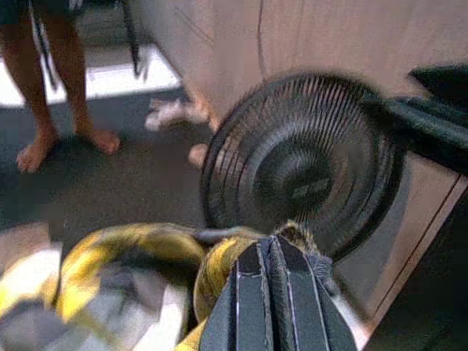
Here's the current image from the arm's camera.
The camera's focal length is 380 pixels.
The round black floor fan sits 555 mm from the camera.
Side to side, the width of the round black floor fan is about 214 mm.
